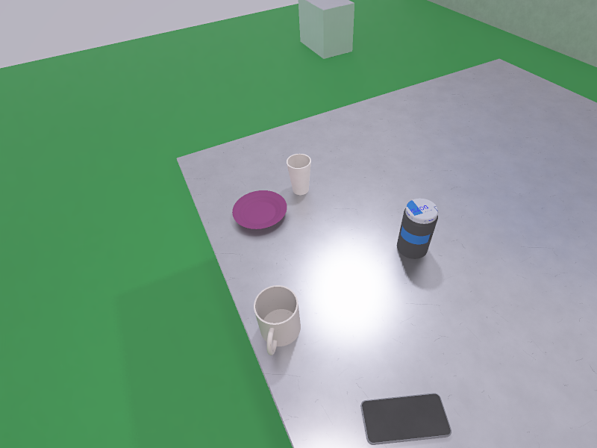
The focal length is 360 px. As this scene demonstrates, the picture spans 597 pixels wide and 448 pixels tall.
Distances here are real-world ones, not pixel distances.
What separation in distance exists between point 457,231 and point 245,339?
1065 mm

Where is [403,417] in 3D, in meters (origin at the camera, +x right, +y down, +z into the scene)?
(0.179, 0.330, 0.618)

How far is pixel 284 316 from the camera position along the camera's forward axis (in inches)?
30.19

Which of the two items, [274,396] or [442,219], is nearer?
[274,396]

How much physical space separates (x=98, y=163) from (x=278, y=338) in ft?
7.982

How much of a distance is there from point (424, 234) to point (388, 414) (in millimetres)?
364

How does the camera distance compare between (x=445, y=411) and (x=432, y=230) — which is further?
(x=432, y=230)

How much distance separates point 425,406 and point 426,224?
0.348 metres

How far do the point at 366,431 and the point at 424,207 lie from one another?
0.450 metres

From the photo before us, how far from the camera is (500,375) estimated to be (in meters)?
0.663

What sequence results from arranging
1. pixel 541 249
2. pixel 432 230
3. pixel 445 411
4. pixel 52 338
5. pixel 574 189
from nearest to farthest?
1. pixel 445 411
2. pixel 432 230
3. pixel 541 249
4. pixel 574 189
5. pixel 52 338

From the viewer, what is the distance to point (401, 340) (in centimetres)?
71.9

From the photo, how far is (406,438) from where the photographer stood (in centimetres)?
59.6

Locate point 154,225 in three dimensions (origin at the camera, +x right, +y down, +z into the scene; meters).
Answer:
(-0.849, 0.007, 2.123)

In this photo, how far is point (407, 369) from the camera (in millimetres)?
681

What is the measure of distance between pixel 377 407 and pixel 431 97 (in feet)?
3.716

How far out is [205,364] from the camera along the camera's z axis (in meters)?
1.537

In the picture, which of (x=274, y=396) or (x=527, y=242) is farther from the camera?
(x=527, y=242)

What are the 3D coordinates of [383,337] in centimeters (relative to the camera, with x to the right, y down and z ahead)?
(17.0, 22.8, 72.5)

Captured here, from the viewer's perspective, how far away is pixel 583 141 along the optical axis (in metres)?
1.118

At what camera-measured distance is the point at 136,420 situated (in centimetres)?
140.1

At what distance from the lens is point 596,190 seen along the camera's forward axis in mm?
970

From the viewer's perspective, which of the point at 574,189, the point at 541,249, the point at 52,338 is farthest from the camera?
the point at 52,338
